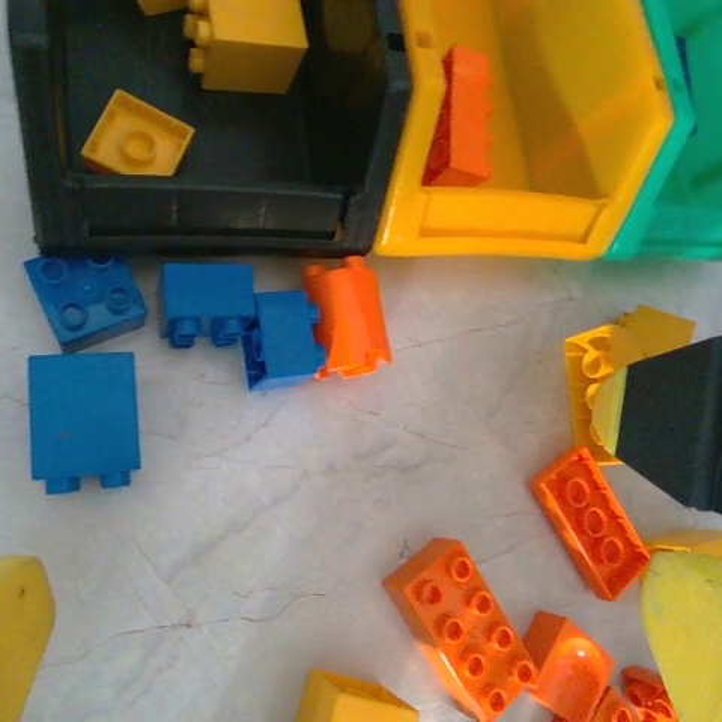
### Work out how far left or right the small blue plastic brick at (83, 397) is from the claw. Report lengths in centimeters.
8.1 cm to the left

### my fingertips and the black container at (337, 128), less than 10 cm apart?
nope

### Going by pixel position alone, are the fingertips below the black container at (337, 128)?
yep

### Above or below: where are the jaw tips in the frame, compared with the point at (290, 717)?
above

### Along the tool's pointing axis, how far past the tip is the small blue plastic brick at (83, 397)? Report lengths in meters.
0.093 m

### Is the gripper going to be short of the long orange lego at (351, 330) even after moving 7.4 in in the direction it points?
nope

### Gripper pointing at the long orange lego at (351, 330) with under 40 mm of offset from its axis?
yep

